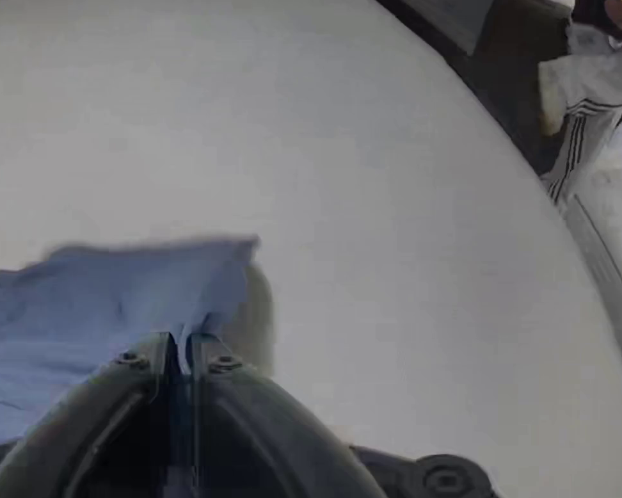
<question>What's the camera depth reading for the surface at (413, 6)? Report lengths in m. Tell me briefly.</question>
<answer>1.766 meters or so.</answer>
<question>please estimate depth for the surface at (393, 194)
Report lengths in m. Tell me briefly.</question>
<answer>About 0.343 meters from the camera.</answer>
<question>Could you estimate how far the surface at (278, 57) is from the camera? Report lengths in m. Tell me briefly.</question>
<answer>0.450 meters from the camera.</answer>
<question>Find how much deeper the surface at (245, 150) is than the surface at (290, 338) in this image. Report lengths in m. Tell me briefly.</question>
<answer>Looks like 0.086 meters.</answer>
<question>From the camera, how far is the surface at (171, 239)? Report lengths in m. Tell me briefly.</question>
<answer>About 0.271 meters.</answer>
